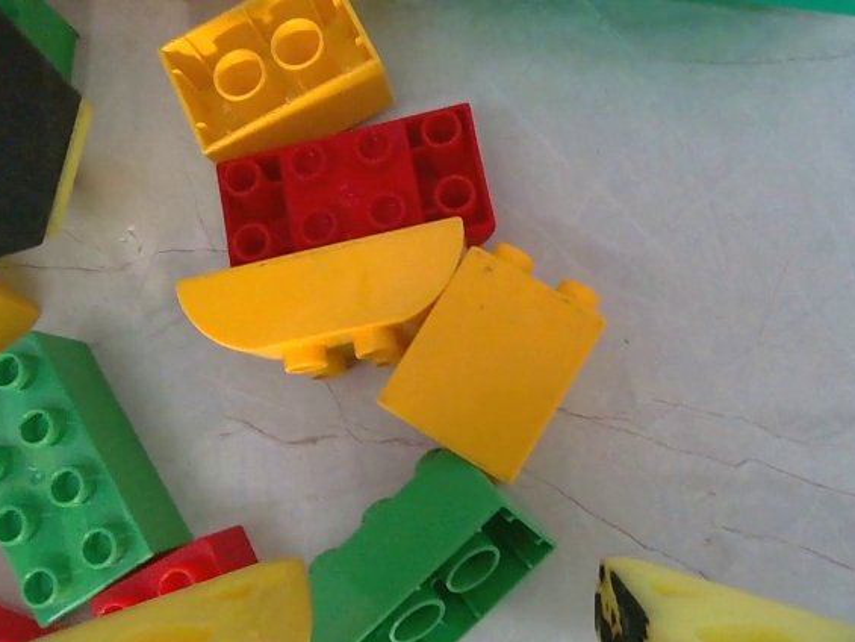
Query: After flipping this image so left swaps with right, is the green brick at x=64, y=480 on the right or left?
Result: right
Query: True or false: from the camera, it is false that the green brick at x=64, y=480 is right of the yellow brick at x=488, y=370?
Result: true
